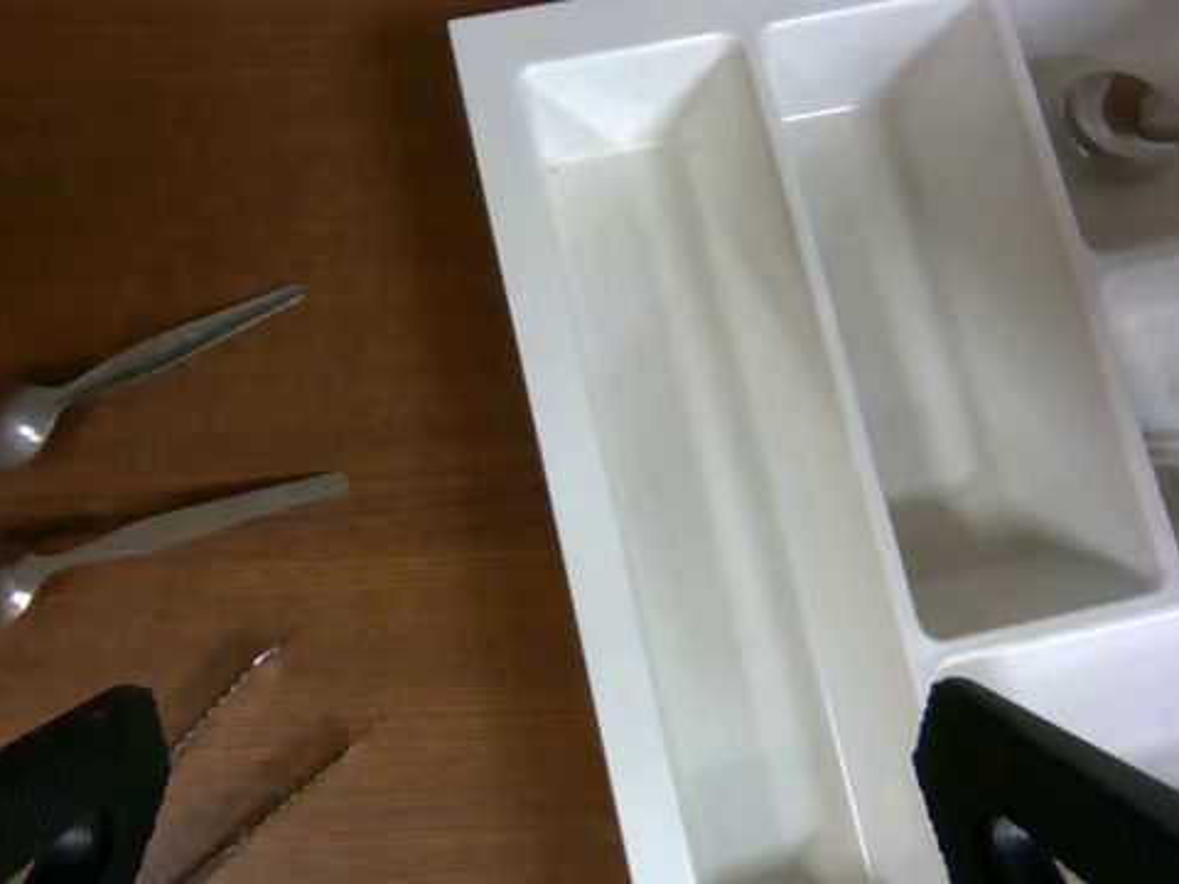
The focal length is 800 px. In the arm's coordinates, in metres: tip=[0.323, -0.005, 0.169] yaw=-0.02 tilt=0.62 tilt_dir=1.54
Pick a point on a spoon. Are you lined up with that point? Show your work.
Spoon: pixel (13, 418)
Going straight down, the gripper lands at: (540, 627)
Offset right in the picture ≈ -0.179 m
Offset up in the picture ≈ 0.068 m
Picture right, in the arm's axes = (cos(yaw), sin(yaw)) = (cos(-0.02), sin(-0.02)) = (1.000, -0.020)
Picture up, in the arm's axes = (-sin(yaw), cos(yaw)) = (0.020, 1.000)
Move = offset right × picture right + offset up × picture up = -0.179 × (1.000, -0.020) + 0.068 × (0.020, 1.000) = (-0.178, 0.072) m
New position = tip + move = (0.323, -0.005) + (-0.178, 0.072) = (0.145, 0.067) m
Distance to move = √((-0.178)² + 0.072²) = 0.192 m
Lined up (within 0.02 m)? 0.192 ≥ 0.02, so no
